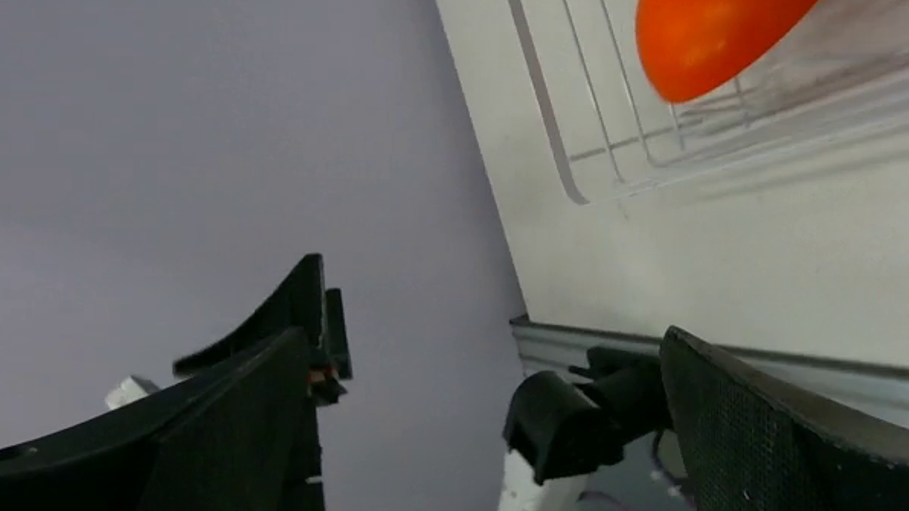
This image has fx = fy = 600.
1. Would you need to subtract from the rack seen at (868, 64)'s x-coordinate to reach the centre's x?
yes
2. For someone behind the camera facing the same way, is the rack seen at (868, 64) on their left-hand side?
no
